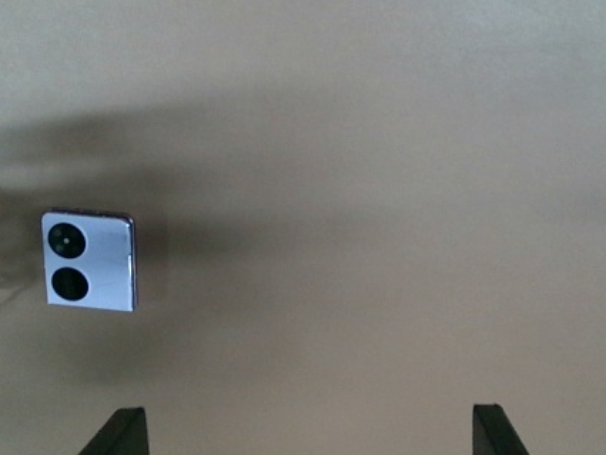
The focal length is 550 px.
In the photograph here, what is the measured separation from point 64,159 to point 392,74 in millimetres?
275

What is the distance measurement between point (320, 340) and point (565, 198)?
24.2cm

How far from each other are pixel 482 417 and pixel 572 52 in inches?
13.80

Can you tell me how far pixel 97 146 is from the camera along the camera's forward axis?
1.511 ft

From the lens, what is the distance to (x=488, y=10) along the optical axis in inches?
15.50

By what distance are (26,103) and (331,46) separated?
0.816 feet

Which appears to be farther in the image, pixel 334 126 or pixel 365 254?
pixel 365 254

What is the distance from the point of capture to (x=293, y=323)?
495mm

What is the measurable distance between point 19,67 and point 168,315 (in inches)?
9.31

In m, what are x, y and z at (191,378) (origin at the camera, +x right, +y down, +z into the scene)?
(-0.102, 0.140, 0.525)

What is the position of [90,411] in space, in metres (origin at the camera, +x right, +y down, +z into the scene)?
(-0.203, 0.176, 0.549)

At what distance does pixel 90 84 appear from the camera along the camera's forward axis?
1.459 ft

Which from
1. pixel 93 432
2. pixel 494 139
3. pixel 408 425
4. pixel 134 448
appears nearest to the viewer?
pixel 134 448

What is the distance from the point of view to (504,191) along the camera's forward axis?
43.6cm

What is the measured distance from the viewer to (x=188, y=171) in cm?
45.9

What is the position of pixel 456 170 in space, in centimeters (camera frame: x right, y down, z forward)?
(12.4, -4.6, 43.4)

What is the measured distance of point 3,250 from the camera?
501 millimetres

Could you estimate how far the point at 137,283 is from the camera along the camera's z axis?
1.632 feet

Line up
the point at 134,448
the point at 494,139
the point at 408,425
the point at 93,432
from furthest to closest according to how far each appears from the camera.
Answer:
1. the point at 93,432
2. the point at 408,425
3. the point at 494,139
4. the point at 134,448

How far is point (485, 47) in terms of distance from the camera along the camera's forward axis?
40.2 centimetres

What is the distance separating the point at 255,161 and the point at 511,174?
20.6 centimetres

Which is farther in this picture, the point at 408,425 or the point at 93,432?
the point at 93,432

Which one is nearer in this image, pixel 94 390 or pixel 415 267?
pixel 415 267
